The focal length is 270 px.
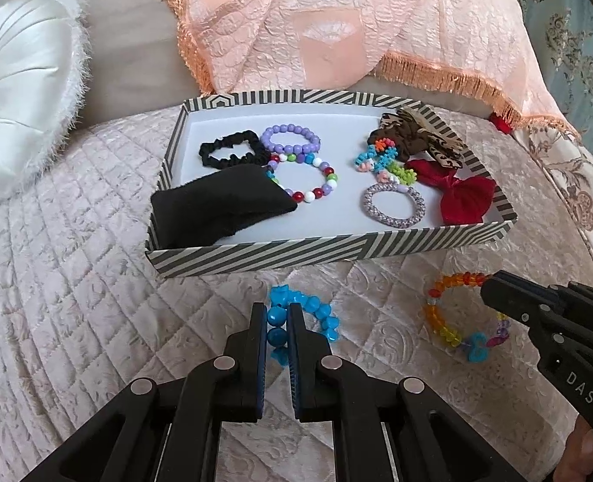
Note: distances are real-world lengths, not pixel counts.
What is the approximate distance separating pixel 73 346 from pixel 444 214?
0.33 metres

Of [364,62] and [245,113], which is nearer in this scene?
[245,113]

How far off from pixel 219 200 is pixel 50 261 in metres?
0.19

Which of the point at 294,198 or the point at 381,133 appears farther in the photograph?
the point at 381,133

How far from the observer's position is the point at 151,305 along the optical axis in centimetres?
16.8

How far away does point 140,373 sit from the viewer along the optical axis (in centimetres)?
13.7

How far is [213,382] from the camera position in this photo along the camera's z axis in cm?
6.8

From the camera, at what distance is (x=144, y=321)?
160mm

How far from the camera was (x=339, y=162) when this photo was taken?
268 mm

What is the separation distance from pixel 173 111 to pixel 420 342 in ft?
1.42

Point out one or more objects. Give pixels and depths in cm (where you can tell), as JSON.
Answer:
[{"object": "peach fringed blanket", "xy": [321, 29], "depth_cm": 30.4}, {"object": "blue bead bracelet", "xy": [316, 311]}, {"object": "black pouch", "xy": [213, 207], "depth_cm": 17.2}, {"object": "striped tray", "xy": [321, 252], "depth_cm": 18.1}, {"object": "round white cushion", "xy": [4, 111]}]

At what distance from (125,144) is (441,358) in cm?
41.5

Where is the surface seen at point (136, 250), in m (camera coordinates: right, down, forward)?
(-0.133, 0.007, 0.195)

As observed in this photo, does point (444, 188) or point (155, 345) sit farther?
point (444, 188)

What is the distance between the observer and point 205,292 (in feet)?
0.58

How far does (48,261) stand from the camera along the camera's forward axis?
0.18m

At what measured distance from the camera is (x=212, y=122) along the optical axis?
0.993 ft

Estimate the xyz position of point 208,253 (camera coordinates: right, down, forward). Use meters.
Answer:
(-0.055, 0.008, 0.160)
